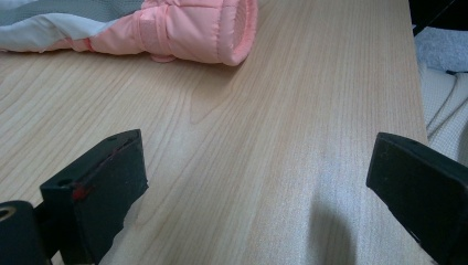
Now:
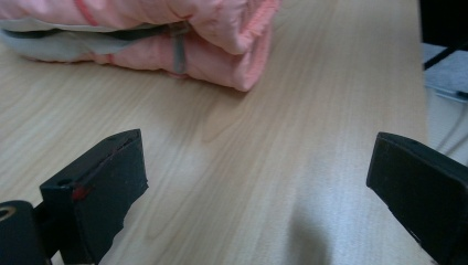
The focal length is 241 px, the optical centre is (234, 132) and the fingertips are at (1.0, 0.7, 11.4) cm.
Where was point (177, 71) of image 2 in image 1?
[160, 52]
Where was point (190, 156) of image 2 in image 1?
[177, 138]
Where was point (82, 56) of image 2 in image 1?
[58, 43]
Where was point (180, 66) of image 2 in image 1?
[164, 46]
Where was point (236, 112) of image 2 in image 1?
[224, 91]
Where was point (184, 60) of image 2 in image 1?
[168, 37]
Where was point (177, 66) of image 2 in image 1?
[160, 46]
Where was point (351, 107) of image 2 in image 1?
[343, 79]
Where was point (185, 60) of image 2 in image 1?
[169, 37]
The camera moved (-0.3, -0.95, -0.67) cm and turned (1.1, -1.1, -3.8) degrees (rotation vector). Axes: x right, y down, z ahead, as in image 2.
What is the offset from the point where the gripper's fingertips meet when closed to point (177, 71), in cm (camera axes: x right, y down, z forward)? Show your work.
Same point in image 1: (160, 52)
Lens distortion: small
Corrected for the turn = (160, 52) rotated by (-1.1, 1.1, 3.8) degrees = (171, 53)
Disparity in y = 53 - 71 = -18 px
Pixels from centre = 53 - 132 = -79 px
Depth = (focal length * move down - pixels from centre * move ahead) / disparity = (241 * (-0.95) - (-79) * (-0.67)) / (-18) = (-228.95 - 52.93) / (-18) = -281.88 / (-18) = 15.7 cm
Right of the camera = (x - centre x) * depth / focal length = (177 - 234) * 15.7 / 241 = -3.7 cm
Down from the camera = (y - centre y) * depth / focal length = (71 - 132) * 15.7 / 241 = -4.0 cm
Offset = (right, down, depth) - fingertips = (-3.7, -4.0, 15.7) - (1.0, 0.7, 11.4) = (-4.7, -4.7, 4.3) cm
Between the fingers? no
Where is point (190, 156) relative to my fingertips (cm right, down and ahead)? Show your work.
Same point in image 1: (177, 138)
Lens distortion: small
Corrected for the turn = (177, 138) rotated by (-1.1, 1.1, 3.8) degrees = (181, 139)
Disparity in y = 139 - 156 = -17 px
Pixels from centre = 139 - 132 = 7 px
Depth = (focal length * move down - pixels from centre * move ahead) / disparity = (241 * (-0.95) - 7 * (-0.67)) / (-17) = (-228.95 - (-4.69)) / (-17) = -224.26 / (-17) = 13.2 cm
Right of the camera = (x - centre x) * depth / focal length = (190 - 234) * 13.2 / 241 = -2.4 cm
Down from the camera = (y - centre y) * depth / focal length = (156 - 132) * 13.2 / 241 = 1.3 cm
Offset = (right, down, depth) - fingertips = (-2.4, 1.3, 13.2) - (1.0, 0.7, 11.4) = (-3.4, 0.6, 1.8) cm
Between the fingers? no
